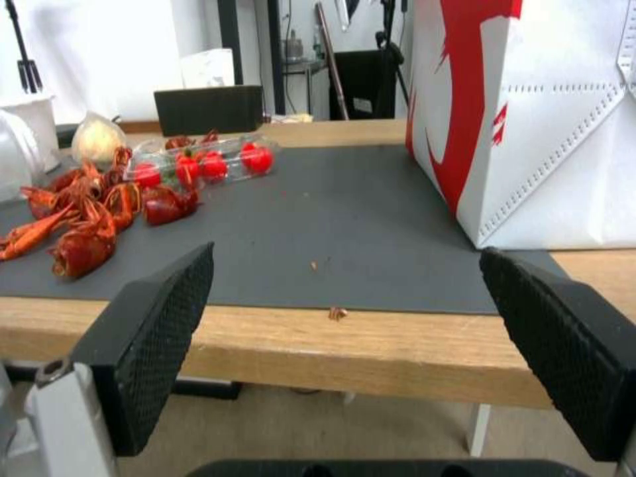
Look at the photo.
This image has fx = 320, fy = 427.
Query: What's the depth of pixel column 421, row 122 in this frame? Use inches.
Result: 14.9 in
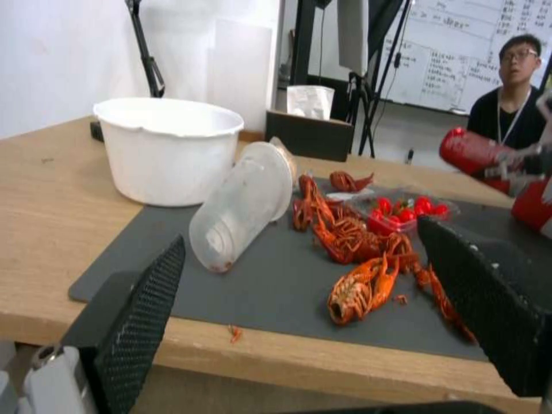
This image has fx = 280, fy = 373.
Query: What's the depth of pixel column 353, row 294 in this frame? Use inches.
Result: 10.3 in
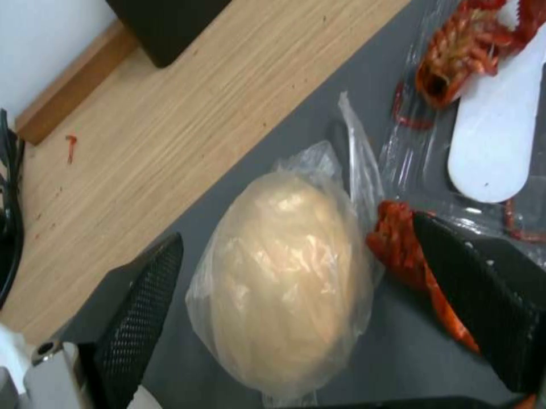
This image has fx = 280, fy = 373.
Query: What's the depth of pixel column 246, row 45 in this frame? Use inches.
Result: 9.9 in
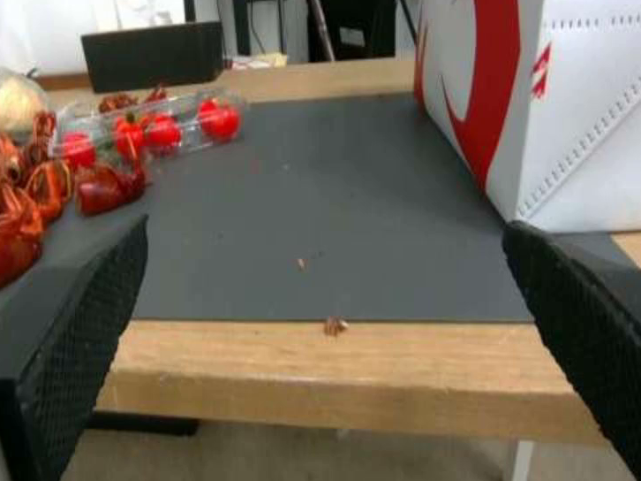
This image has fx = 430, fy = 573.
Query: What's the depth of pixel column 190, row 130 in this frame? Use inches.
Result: 17.8 in
